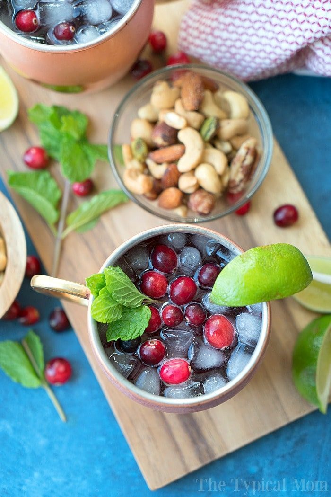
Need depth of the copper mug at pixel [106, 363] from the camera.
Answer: roughly 351 mm
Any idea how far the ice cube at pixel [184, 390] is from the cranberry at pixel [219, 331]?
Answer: roughly 34 mm
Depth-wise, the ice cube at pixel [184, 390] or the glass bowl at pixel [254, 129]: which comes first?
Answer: the ice cube
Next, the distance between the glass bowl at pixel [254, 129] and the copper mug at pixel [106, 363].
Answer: roughly 212 mm
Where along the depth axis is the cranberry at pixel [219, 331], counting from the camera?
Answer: roughly 364 mm
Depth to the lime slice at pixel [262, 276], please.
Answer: roughly 343 mm
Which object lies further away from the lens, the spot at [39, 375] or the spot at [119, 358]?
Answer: the spot at [39, 375]
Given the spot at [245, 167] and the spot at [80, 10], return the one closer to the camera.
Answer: the spot at [80, 10]
